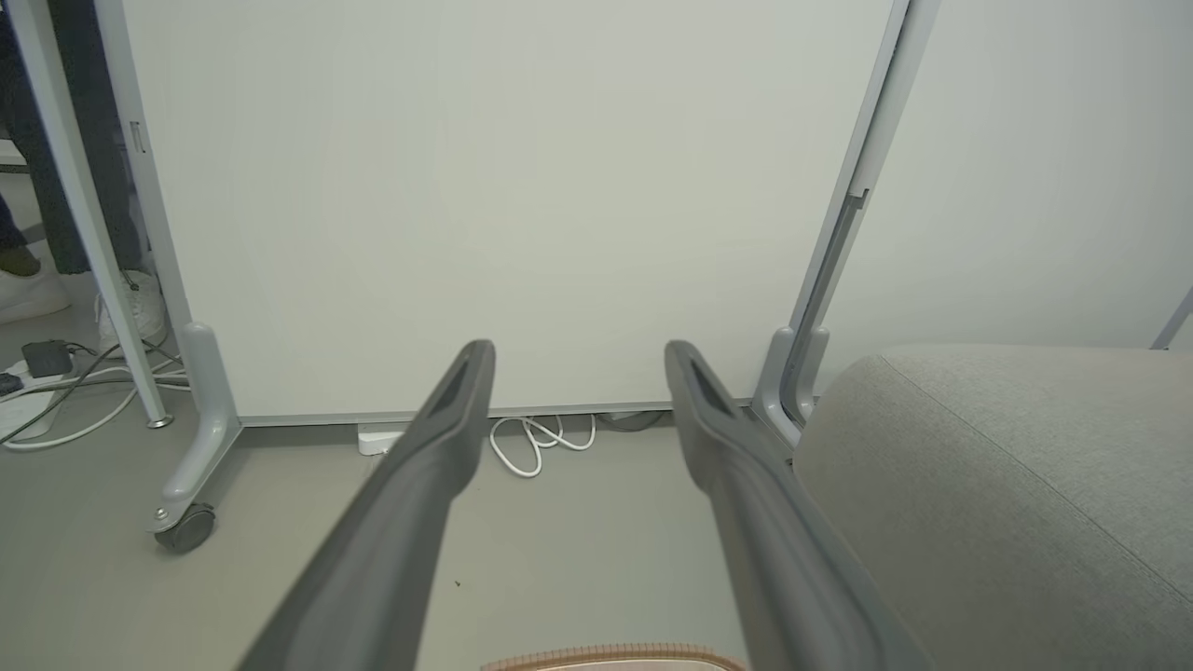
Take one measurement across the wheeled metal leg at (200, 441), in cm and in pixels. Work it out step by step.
Actual size ≈ 27.8 cm
Endpoints: (182, 550), (217, 344)
Size in pixels = √((217 - 182)² + (550 - 344)²) = 209 px
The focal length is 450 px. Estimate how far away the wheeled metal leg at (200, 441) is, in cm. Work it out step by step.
Depth = focal length × actual size / size in pixels = 450 × 27.8 / 209 = 59.9 cm
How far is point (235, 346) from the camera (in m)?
0.648
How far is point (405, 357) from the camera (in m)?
0.712
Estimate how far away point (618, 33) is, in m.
0.571
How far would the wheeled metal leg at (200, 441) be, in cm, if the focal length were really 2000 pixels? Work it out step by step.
Depth = focal length × actual size / size in pixels = 2000 × 27.8 / 209 = 266.0 cm
